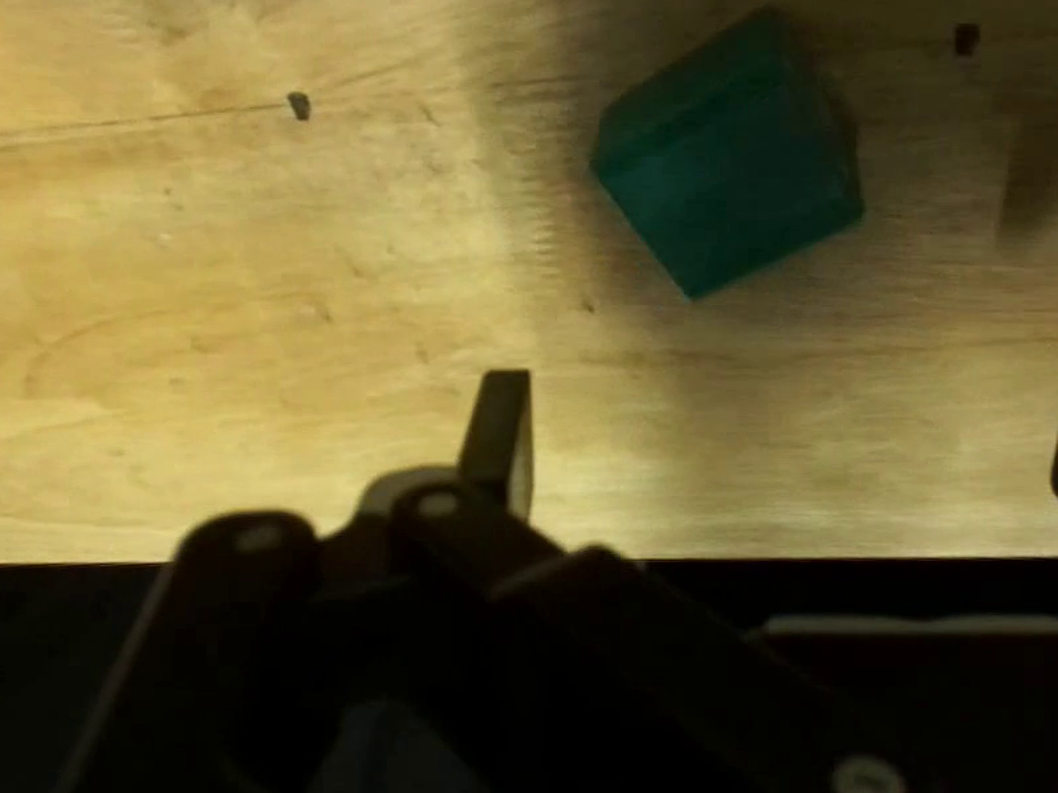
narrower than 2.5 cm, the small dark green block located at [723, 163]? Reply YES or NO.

NO

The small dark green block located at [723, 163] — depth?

17.2 cm

